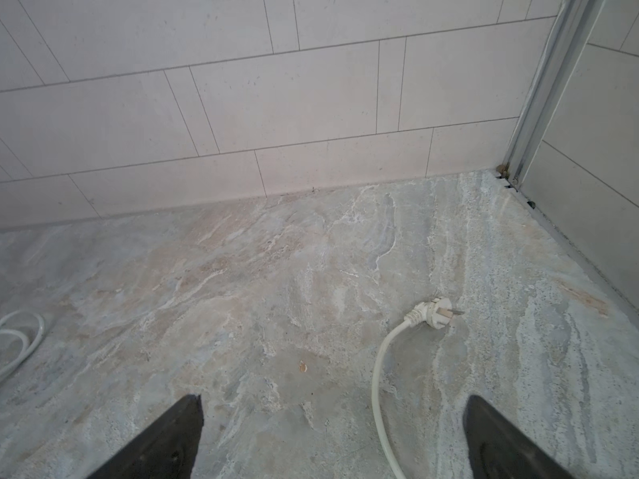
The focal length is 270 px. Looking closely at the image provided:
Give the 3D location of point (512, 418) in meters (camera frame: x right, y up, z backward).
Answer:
(0.165, -0.143, -0.217)

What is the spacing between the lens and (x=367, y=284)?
1.098ft

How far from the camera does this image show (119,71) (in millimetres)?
407

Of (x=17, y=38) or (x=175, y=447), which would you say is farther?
(x=17, y=38)

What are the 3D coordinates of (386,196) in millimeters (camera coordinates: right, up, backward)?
(114, 65, -459)

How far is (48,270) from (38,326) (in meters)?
0.114

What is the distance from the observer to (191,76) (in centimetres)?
41.3

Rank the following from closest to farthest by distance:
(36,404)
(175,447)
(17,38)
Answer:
(175,447)
(36,404)
(17,38)

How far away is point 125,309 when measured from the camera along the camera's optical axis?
0.352 metres

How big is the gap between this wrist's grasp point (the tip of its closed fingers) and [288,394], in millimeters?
185

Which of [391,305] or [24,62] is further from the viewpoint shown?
[24,62]

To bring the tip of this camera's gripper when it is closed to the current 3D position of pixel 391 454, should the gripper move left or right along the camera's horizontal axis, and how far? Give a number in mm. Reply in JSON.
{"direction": "right", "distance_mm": 58}

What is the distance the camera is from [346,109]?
447 mm

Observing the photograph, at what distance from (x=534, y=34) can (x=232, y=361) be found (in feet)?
1.862

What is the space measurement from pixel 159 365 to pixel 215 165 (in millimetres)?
326

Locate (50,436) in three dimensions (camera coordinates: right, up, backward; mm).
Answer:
(-255, -175, -250)

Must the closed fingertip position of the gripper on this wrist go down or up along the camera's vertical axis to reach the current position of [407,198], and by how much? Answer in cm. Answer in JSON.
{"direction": "up", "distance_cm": 11.8}

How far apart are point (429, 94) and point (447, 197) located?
0.156 m

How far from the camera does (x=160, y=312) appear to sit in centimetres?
34.1

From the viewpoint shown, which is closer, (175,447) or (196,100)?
(175,447)

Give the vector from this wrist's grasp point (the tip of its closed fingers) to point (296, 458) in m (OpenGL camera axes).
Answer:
(-0.020, -0.115, -0.125)

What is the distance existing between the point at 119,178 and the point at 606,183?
755 millimetres

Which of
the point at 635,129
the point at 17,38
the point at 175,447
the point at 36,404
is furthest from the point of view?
the point at 17,38

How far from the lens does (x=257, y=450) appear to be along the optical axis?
0.731ft

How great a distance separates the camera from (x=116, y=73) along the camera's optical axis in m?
0.407

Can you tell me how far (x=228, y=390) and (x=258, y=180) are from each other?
13.90 inches

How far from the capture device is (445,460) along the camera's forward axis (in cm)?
20.3
